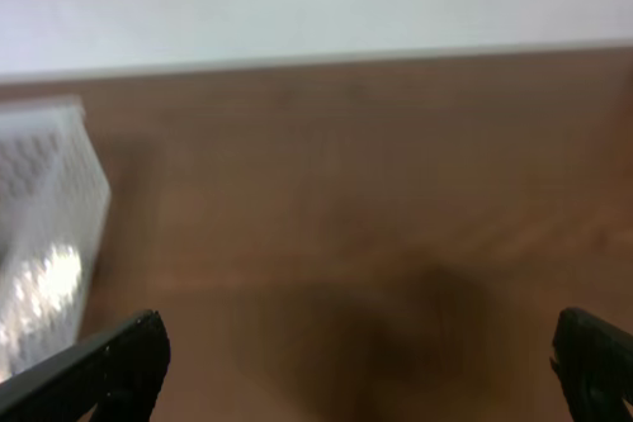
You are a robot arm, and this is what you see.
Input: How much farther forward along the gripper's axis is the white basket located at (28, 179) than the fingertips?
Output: 25.1 centimetres
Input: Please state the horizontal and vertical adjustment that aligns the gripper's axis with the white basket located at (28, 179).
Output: left by 28.2 centimetres, then down by 6.5 centimetres
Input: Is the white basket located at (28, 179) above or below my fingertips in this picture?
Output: above
